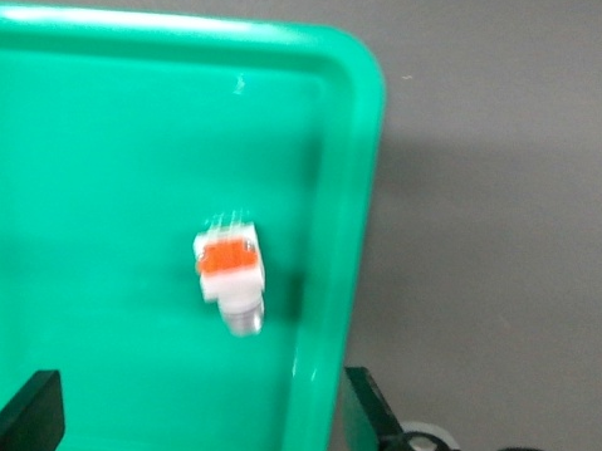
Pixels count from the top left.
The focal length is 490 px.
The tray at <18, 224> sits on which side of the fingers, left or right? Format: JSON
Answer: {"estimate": "left"}
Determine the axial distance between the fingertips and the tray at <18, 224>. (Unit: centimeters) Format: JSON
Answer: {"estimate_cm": 15.6}
